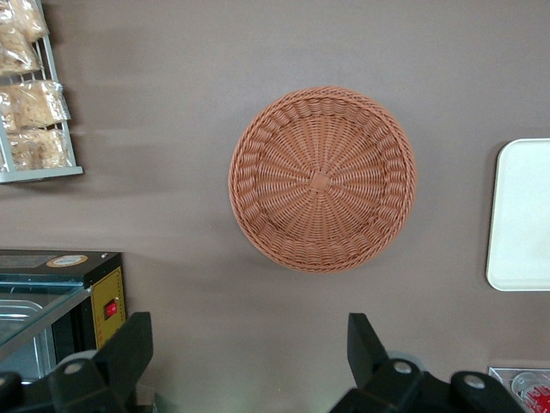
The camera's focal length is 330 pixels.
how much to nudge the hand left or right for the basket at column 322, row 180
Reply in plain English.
The side offset from the fingertips to the basket at column 322, row 180 works out to 9.1 centimeters right.

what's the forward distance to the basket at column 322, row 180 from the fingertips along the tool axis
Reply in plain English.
Looking down the gripper's axis, the fingertips are behind the basket at column 322, row 180 by 40.9 centimeters.

